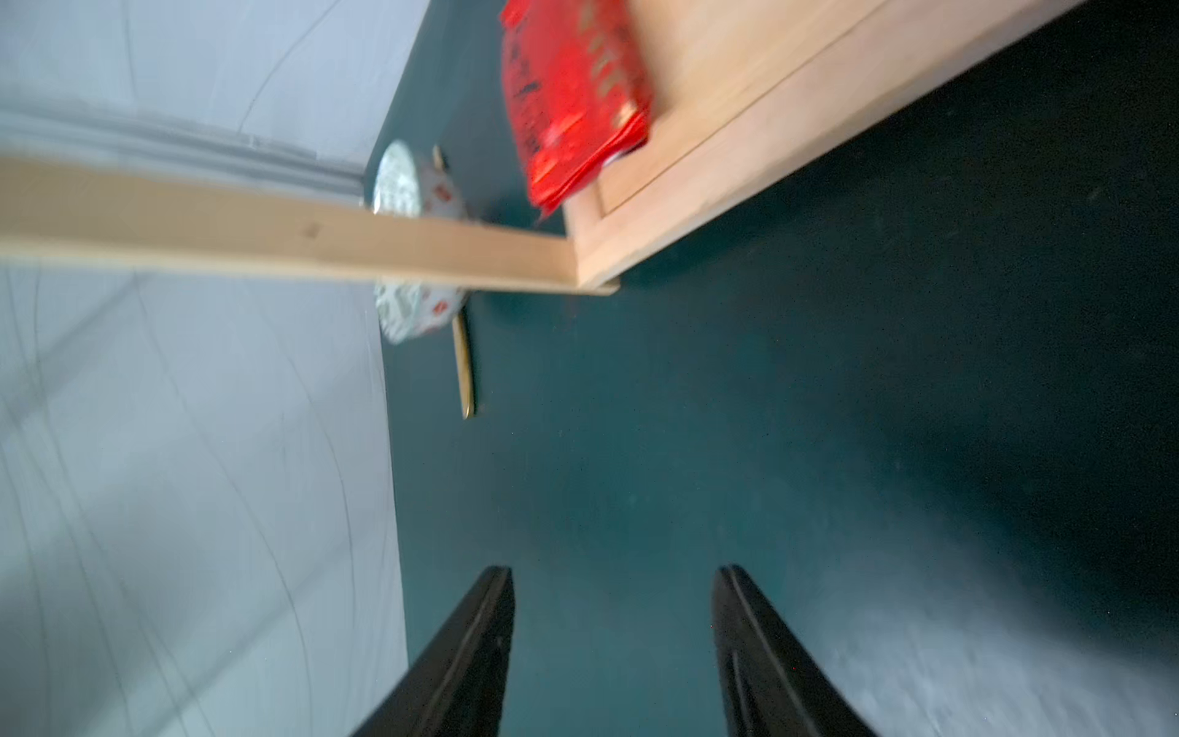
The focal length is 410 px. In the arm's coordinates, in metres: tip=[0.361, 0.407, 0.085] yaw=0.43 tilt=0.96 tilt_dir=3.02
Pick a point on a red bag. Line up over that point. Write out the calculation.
Red bag: pixel (575, 78)
Where the gripper would land: (766, 517)
Gap right in the image ≈ -0.043 m
Gap up in the image ≈ 0.139 m
Image right, in the arm's axes = (cos(yaw), sin(yaw)) = (cos(0.43), sin(0.43)) = (0.909, 0.417)
Image up, in the arm's axes = (-sin(yaw), cos(yaw)) = (-0.417, 0.909)
Move = gap right × image right + gap up × image up = -0.043 × (0.909, 0.417) + 0.139 × (-0.417, 0.909) = (-0.097, 0.108) m
Target = tip + move = (0.361, 0.407) + (-0.097, 0.108) = (0.264, 0.515) m
Distance to move = √((-0.097)² + 0.108²) = 0.145 m
Lined up already (within 0.02 m)? 0.145 ≥ 0.02, so no
